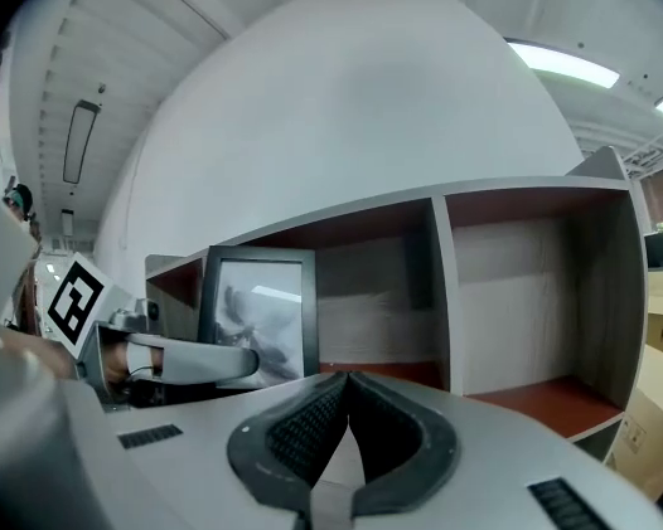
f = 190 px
nearer to lens (the shelf @ (x=446, y=271) / pixel (x=318, y=200)): the shelf @ (x=446, y=271)
depth reading for pixel (x=465, y=378): 224 mm
pixel (x=228, y=203) vs pixel (x=295, y=241) depth delta: 185 mm
pixel (x=432, y=320) range from camera: 255 mm
estimated depth of pixel (x=294, y=285): 189 mm
lens-to-pixel (x=484, y=231) distance: 230 mm
